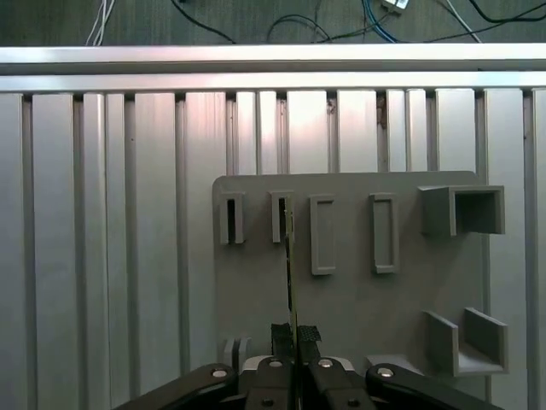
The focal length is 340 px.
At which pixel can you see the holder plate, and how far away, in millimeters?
(358, 300), 256 millimeters

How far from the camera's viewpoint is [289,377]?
0.335ft

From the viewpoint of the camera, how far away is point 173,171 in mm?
263

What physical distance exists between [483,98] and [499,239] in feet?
0.374

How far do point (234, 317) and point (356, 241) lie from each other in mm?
108

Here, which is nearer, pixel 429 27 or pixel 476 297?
pixel 476 297

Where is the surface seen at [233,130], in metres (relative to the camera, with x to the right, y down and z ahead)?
(-0.030, -0.063, 0.270)

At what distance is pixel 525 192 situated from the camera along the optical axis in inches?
10.60

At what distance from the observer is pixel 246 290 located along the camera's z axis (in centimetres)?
25.5

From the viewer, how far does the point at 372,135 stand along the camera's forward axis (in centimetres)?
26.5

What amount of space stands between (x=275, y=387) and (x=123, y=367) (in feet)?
0.701

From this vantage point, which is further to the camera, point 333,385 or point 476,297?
point 476,297

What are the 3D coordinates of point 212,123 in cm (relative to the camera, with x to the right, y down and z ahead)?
(-4.6, -6.7, 26.4)

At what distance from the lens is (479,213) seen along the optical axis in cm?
23.8

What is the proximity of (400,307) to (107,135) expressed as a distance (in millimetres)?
263

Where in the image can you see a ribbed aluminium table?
[102, 256]

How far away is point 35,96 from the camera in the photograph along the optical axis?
0.852ft

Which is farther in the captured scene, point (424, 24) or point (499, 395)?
point (424, 24)

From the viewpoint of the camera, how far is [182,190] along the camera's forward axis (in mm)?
265
